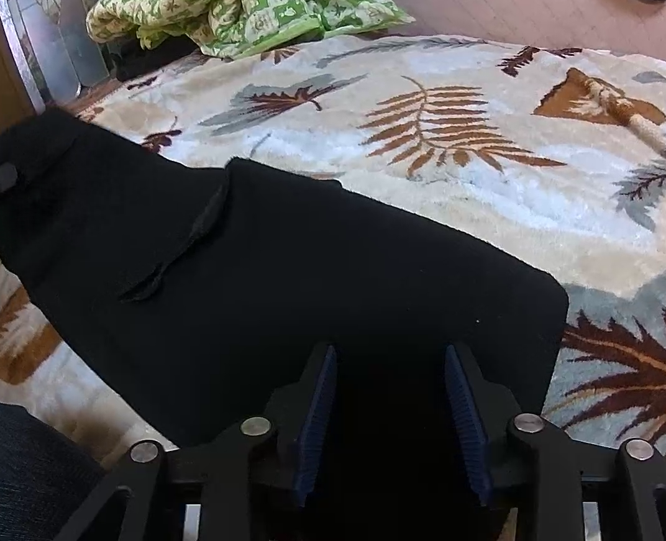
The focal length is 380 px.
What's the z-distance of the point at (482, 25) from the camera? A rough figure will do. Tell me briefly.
Approximately 45 cm.

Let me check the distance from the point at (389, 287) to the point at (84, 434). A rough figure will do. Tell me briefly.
I'd say 17 cm.

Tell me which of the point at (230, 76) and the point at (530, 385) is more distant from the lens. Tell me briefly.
The point at (230, 76) is further away.

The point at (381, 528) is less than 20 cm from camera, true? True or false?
True.

